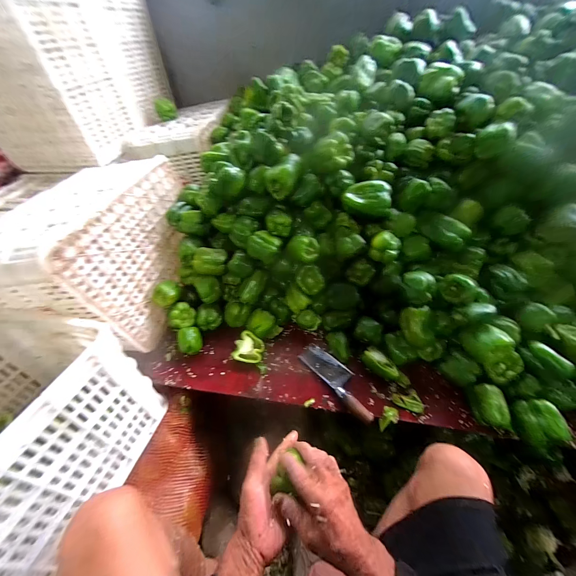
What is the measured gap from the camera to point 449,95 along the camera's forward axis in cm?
62.6

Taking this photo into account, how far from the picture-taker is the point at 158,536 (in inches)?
12.61

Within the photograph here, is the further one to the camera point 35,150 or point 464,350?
point 35,150

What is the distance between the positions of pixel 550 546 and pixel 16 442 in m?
0.980

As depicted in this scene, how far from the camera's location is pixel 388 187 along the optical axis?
62.0 cm

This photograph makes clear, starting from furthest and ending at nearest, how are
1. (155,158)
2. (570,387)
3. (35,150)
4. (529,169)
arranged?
(35,150) > (155,158) > (529,169) > (570,387)

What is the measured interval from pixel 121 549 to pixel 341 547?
0.259m

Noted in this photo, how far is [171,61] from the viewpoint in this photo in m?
1.021

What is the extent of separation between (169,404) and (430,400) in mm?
631

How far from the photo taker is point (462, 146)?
0.612m

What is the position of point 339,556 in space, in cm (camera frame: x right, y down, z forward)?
(6.4, 33.3, 30.3)

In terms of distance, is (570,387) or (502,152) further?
(502,152)

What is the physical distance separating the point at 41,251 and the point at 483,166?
38.42 inches

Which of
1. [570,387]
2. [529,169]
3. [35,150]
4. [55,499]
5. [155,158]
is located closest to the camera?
[55,499]

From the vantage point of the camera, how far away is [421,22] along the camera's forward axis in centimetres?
73.4

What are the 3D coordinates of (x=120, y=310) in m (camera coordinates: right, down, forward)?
(-0.380, 0.052, 0.555)

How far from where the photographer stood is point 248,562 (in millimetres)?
302

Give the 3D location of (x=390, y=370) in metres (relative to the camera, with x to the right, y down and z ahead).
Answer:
(0.248, 0.199, 0.590)

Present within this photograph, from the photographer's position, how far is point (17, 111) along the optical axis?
0.745 m

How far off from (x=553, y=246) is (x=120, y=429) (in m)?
1.052

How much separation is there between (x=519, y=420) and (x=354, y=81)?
964mm

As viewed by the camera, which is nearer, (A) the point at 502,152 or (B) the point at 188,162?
(A) the point at 502,152

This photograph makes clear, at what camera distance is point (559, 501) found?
585 mm
